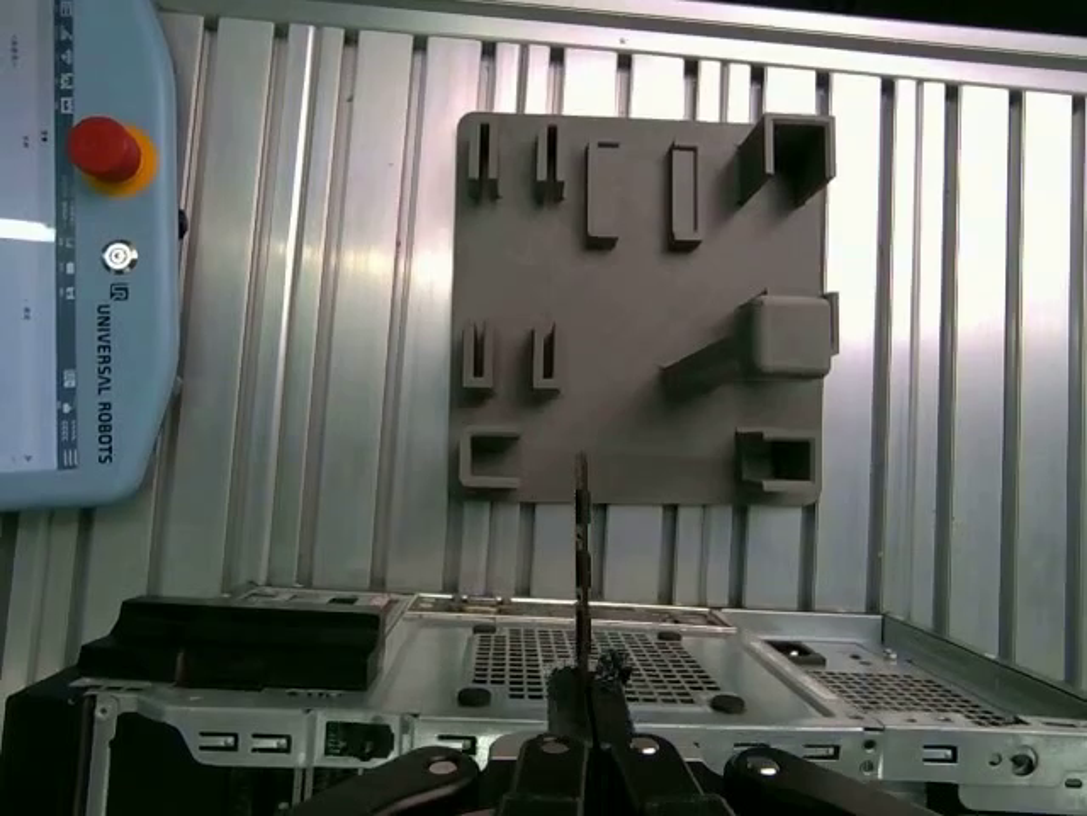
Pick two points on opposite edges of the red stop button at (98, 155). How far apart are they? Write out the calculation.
True size ≈ 2.8 cm
Edge pixels: (83, 171), (125, 129)
Apparent size = sqrt((125 - 83)^2 + (171 - 129)^2) = 59 px
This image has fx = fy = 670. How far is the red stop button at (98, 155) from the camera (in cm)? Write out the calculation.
Distance = focal length * true size / apparent size = 670 * 2.8 / 59 = 31.8 cm
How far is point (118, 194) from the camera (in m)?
0.332
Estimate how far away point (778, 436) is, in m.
0.334
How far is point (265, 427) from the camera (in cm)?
36.4
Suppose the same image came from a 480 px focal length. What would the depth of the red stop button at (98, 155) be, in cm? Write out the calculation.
Distance = focal length * true size / apparent size = 480 * 2.8 / 59 = 22.8 cm
